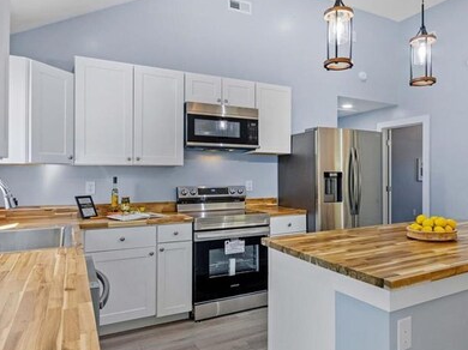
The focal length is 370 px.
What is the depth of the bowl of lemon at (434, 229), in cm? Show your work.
Endpoints: (406, 227), (457, 233)
True size ≈ 28.8 cm
Size in pixels = √((457 - 406)² + (233 - 227)²) = 51 px
Depth = focal length · true size / size in pixels = 370 · 28.8 / 51 = 208.9 cm
